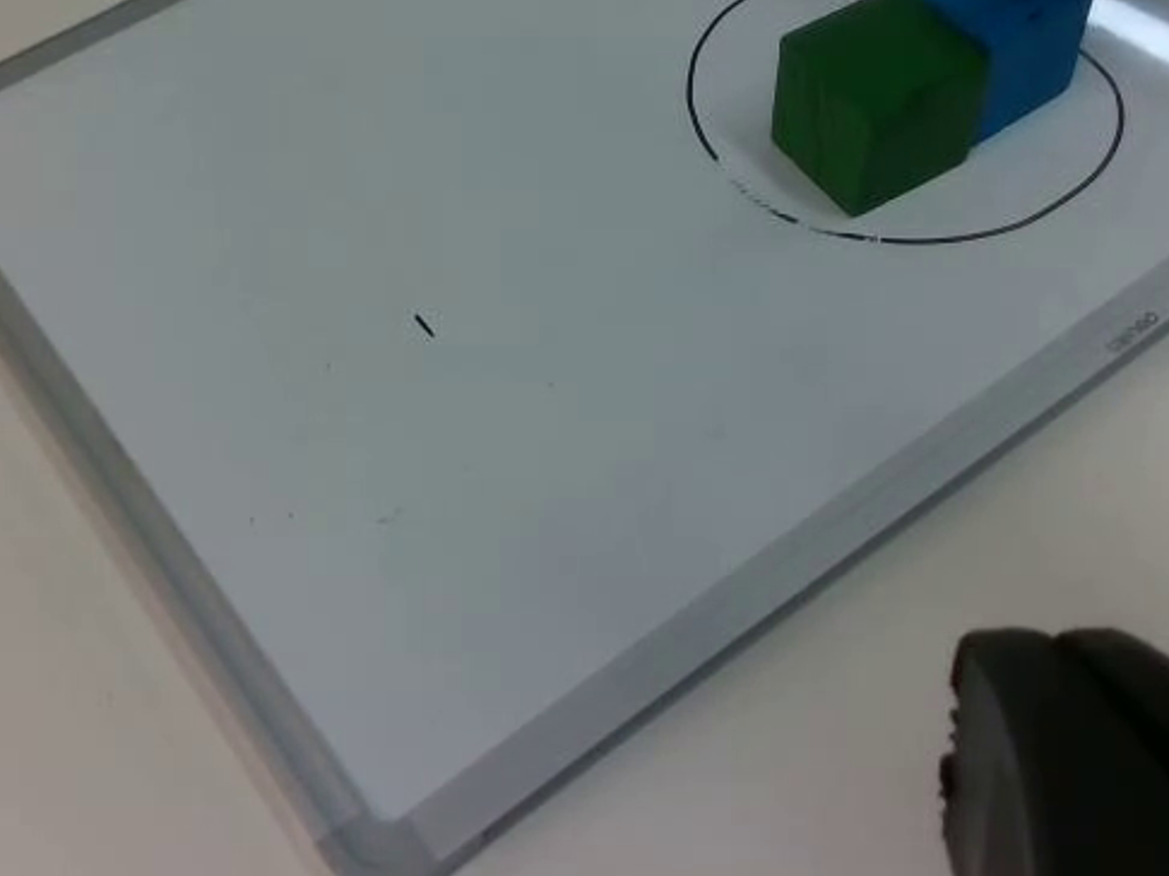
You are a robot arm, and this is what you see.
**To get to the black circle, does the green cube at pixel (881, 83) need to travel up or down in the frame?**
down

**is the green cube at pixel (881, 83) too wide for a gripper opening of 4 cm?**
Yep

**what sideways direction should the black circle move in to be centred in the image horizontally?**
left

